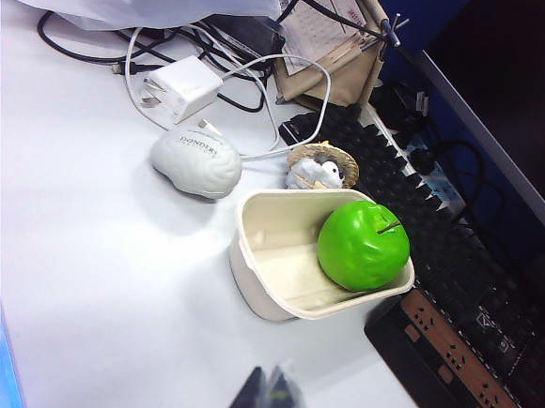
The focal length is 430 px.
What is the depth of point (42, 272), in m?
0.26
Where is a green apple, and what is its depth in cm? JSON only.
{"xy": [362, 241], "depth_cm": 36.3}
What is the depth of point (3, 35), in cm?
35.5
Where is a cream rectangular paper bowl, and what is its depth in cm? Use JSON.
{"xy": [283, 281], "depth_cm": 36.9}
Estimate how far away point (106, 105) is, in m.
0.38
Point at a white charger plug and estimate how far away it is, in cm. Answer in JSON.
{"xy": [184, 84], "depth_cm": 40.1}
